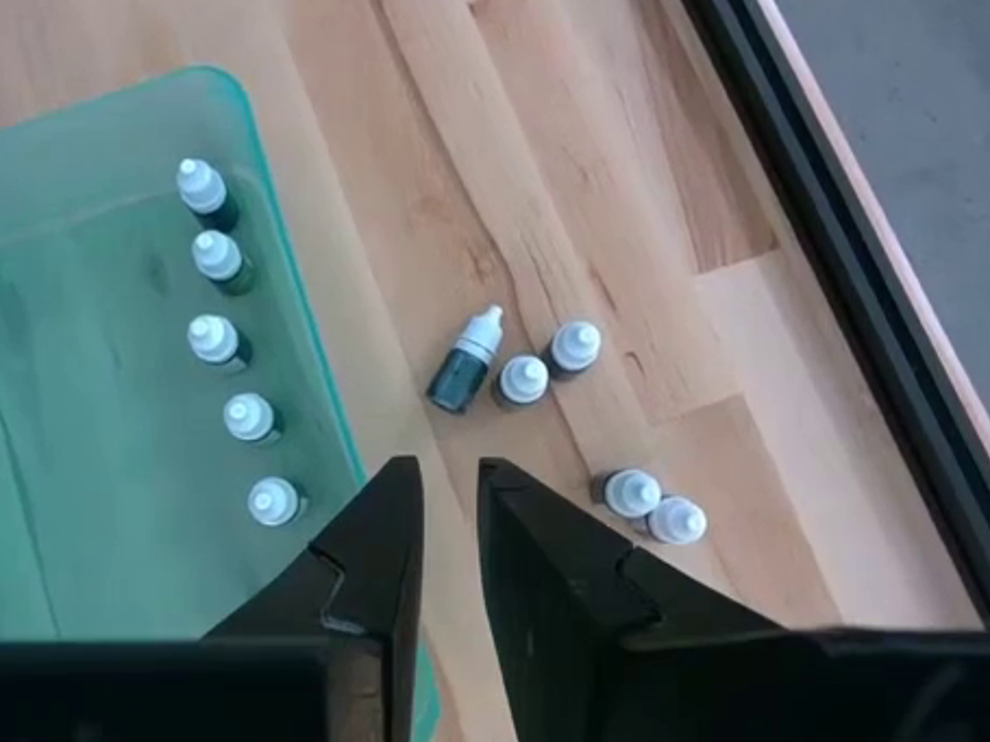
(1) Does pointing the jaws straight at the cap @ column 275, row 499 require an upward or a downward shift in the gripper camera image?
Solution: down
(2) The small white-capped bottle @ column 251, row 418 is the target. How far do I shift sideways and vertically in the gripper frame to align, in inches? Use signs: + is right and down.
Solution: -2.5, 2.1
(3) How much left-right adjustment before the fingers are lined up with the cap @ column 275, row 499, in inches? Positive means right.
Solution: -2.1
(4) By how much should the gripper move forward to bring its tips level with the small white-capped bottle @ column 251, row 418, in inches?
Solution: 5.8
